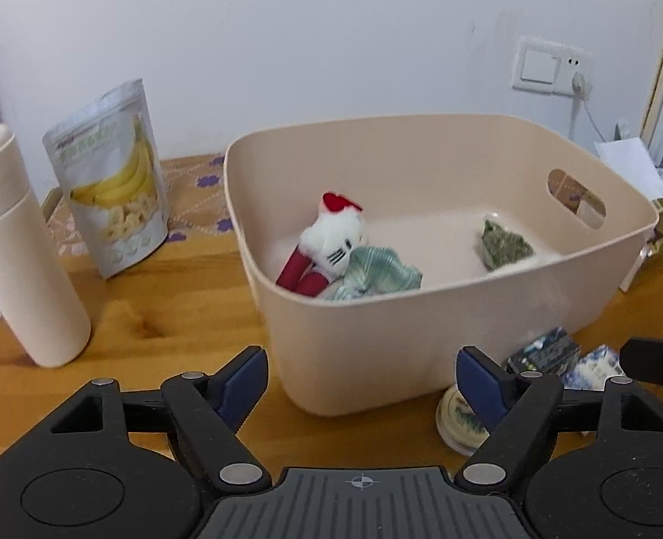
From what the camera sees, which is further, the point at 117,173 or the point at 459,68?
the point at 459,68

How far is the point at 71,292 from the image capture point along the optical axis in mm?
268

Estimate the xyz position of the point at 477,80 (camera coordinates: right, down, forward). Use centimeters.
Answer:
(21.5, -28.3, 54.5)

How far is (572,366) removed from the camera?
24.0cm

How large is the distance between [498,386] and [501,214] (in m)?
0.340

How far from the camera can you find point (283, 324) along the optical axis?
184 millimetres

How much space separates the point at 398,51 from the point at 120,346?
0.482 m

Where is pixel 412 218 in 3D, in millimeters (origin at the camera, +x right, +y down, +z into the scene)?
(79, -50, 398)

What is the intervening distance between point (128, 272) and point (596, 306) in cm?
39.9

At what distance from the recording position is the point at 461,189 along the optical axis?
394 mm

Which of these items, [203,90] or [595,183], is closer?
[595,183]

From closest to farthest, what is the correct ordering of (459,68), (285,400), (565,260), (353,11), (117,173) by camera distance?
1. (565,260)
2. (285,400)
3. (117,173)
4. (353,11)
5. (459,68)

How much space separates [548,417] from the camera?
76 mm

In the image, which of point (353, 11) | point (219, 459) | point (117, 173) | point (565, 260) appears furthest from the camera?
point (353, 11)

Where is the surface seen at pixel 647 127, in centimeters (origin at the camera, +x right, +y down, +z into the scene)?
(66.9, -30.0, 65.1)

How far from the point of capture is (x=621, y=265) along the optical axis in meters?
0.229

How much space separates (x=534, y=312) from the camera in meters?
0.217

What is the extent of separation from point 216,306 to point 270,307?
0.509 ft

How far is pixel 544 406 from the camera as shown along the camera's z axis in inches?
3.13

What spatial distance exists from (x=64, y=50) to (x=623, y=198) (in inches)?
24.85

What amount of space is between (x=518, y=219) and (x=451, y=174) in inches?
3.43

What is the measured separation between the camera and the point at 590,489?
49mm

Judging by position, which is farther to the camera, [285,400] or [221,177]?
[221,177]
